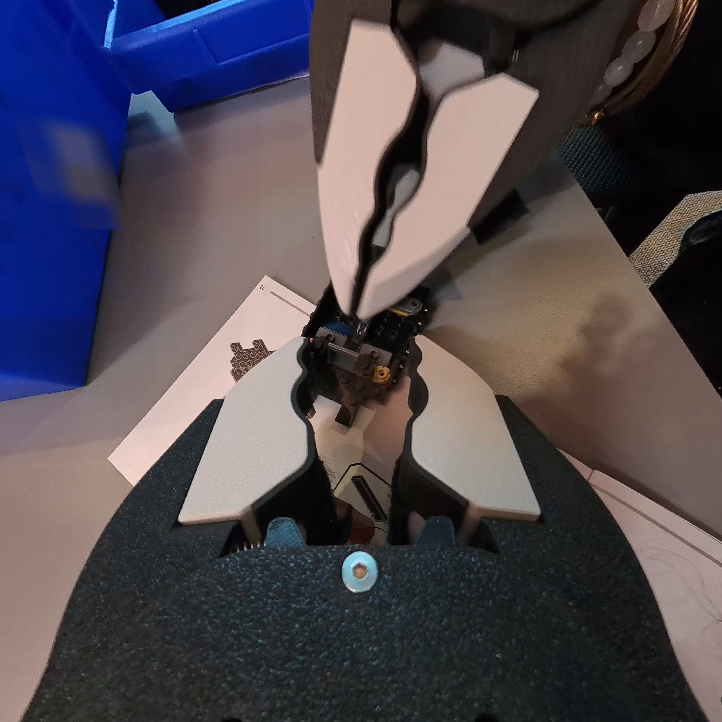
Of the point at 236,299 and the point at 139,509, the camera is farther from the point at 236,299.
Looking at the point at 533,215 and the point at 304,165, what sits nearer the lens is the point at 533,215.
The point at 595,324 and the point at 224,423 sit about 0.171 m from each other.
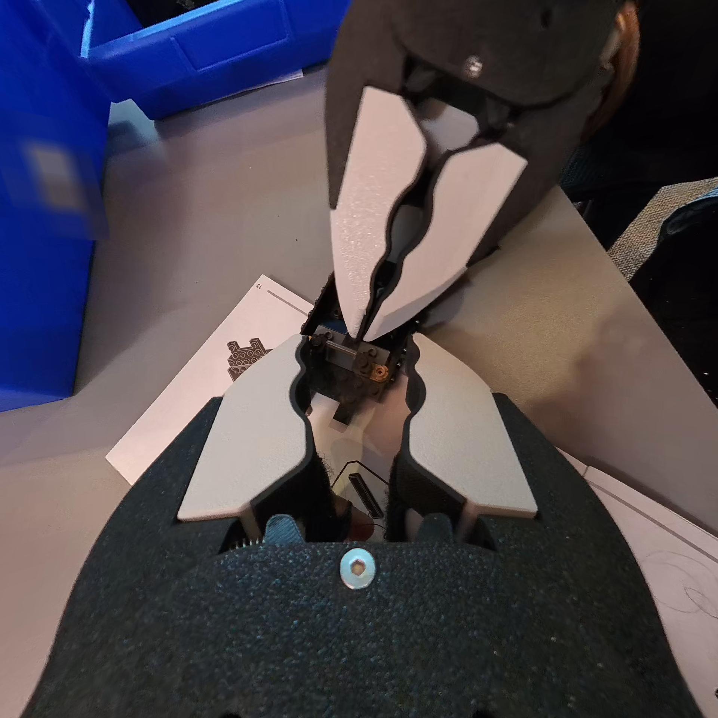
Of the point at 660,67 and the point at 17,380, the camera is farther from the point at 660,67.
Looking at the point at 524,514 and the point at 509,268, what sits nearer the lens is the point at 524,514.
The point at 604,436 and the point at 509,268 sit about 0.094 m from each other.
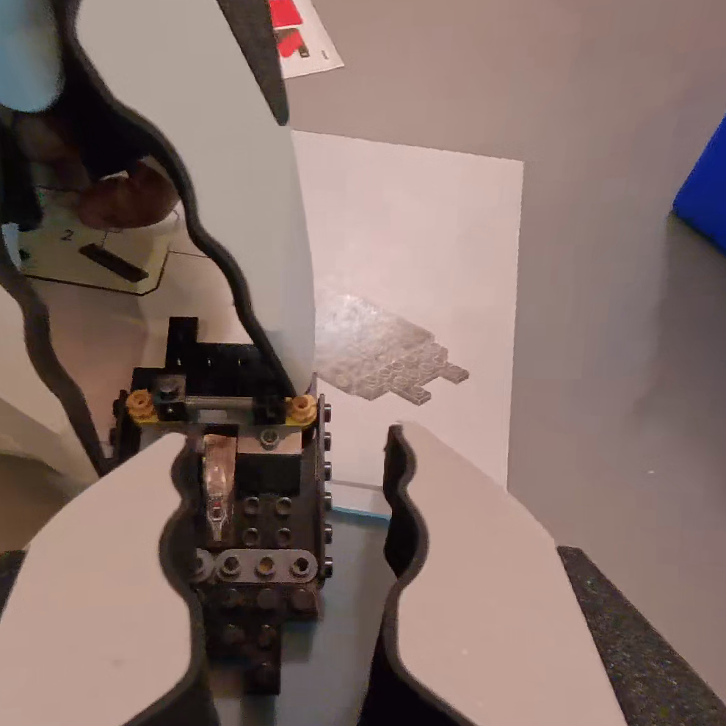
Of the point at 585,401 and the point at 174,57, the camera is farther from the point at 585,401.
Looking at the point at 618,698 and the point at 445,177, what sits nearer the lens is the point at 618,698.
The point at 73,281 and the point at 724,50 sit about 0.251 m from each other.
